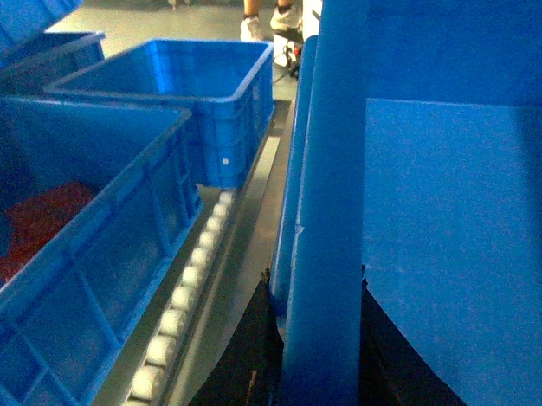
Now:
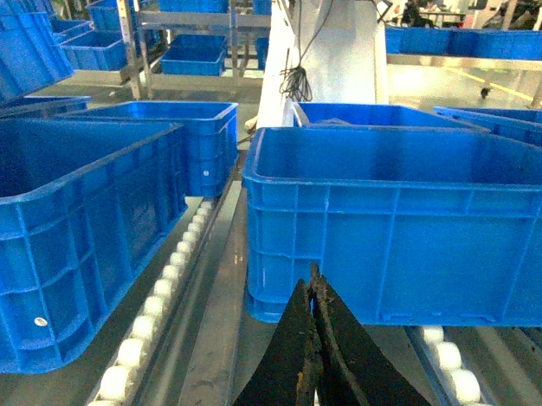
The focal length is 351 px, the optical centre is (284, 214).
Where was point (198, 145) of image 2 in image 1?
[215, 130]
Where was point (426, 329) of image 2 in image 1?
out of view
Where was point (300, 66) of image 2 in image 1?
out of view
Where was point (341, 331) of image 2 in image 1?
on the gripper
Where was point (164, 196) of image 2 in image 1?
[165, 219]
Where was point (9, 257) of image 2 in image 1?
out of view
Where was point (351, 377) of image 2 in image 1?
on the gripper
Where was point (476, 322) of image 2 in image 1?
out of view
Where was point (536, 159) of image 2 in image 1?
out of view
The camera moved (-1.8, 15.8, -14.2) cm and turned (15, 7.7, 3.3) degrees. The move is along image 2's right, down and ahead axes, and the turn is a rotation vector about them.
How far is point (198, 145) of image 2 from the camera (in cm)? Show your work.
In image 1: (215, 130)
Lens distortion: small
With the camera's turn undone = (215, 130) rotated by (-15, -7.7, -3.3) degrees = (165, 228)
Shift in y = 228 - 145 = 83 px
Pixels from centre = 228 - 214 = 14 px
Depth = (focal length × move down - pixels from centre × move ahead) / shift = (351 × 15.8 - 14 × (-14.2)) / 83 = (5545.8 - (-198.8)) / 83 = 5744.6 / 83 = 69.2 cm
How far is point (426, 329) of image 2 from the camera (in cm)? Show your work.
In image 1: out of view, so can't triangulate
Estimated depth ≈ 37.8 cm
